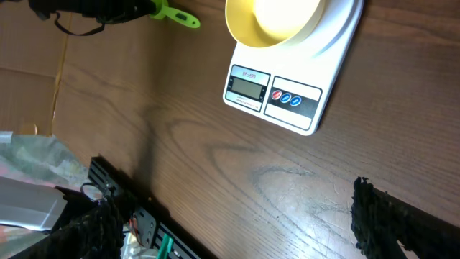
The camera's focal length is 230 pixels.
the white scale seen at [282, 76] forward offset from the gripper tips along the gripper's axis (mm): 237
L/R of the red button seen at [277, 93] w.r.t. gripper: right
remaining stroke from the jaw tips to the red button seen at [277, 93] (mm): 234
gripper aim correction toward the white scale seen at [282, 76] (mm): 70 to the right; 5 up
